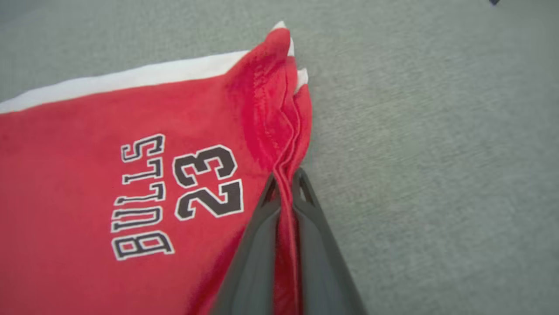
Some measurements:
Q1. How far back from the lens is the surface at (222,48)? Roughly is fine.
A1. 14 centimetres

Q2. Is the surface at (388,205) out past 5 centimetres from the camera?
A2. Yes

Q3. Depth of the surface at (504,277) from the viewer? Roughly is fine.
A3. 9 centimetres

